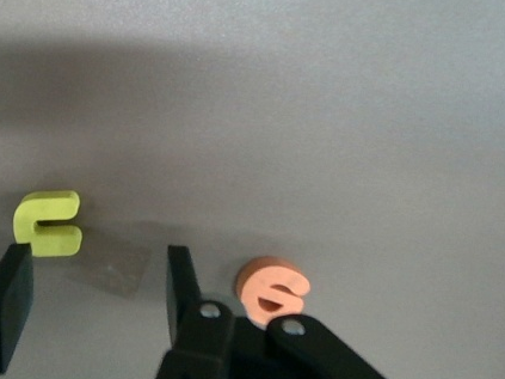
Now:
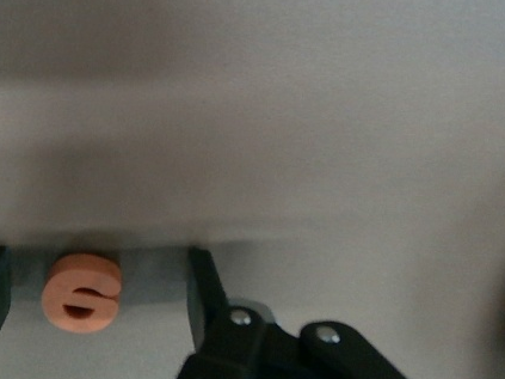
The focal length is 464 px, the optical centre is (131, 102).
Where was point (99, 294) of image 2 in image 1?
[289, 292]
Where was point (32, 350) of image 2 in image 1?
hidden
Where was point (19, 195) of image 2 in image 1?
[239, 199]
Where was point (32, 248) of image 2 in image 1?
[236, 246]
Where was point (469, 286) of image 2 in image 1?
out of view
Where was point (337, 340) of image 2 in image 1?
on the gripper
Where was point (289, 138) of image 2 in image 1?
[457, 183]
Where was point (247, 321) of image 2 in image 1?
on the gripper
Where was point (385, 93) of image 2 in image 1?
out of view
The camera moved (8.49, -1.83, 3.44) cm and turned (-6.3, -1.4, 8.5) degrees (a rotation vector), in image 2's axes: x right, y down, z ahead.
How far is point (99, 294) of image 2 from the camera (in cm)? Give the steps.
In image 1: (289, 292)
Lens distortion: small
With the camera's turn undone = (289, 292) rotated by (6.3, 1.4, -8.5) degrees = (318, 211)
Parallax in x = 318 - 99 = 219 px
Pixels from centre = 318 - 131 = 187 px
Depth = (focal length * move right - pixels from centre * move ahead) / parallax = (464 * 8.49 - 187 * 3.44) / 219 = (3939.36 - 643.28) / 219 = 3296.08 / 219 = 15.1 cm
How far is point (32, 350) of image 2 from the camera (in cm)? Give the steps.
In image 1: hidden, so can't triangulate
Depth: about 16.3 cm
